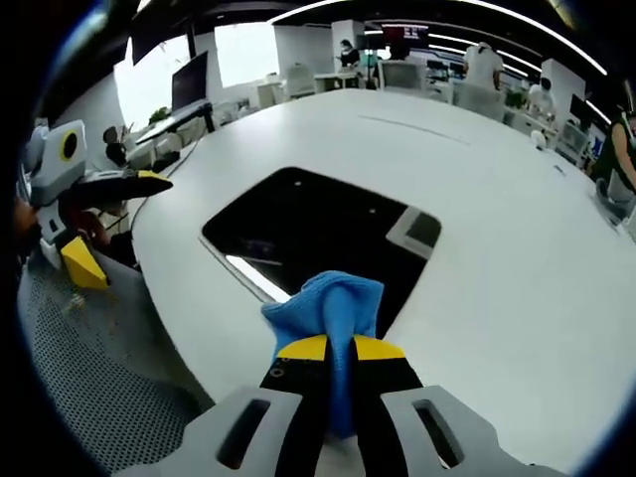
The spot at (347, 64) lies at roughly 131.6 inches from the camera.
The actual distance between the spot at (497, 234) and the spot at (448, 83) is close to 63.8 inches.
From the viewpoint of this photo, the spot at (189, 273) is 7.1 inches away.
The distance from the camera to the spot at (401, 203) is 8.5 inches.
